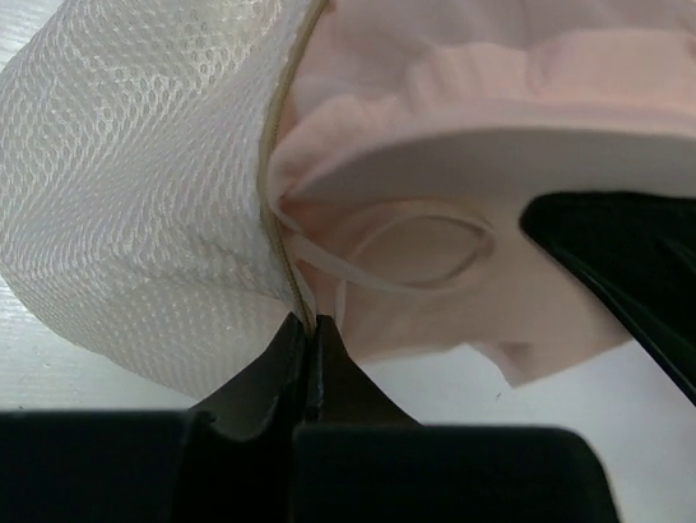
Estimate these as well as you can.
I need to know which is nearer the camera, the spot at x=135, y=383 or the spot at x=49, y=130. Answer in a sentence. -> The closer one is the spot at x=49, y=130.
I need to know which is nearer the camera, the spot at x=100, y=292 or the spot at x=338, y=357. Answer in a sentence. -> The closer one is the spot at x=338, y=357.
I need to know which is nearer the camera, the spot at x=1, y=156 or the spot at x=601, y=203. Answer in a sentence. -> The closer one is the spot at x=601, y=203.
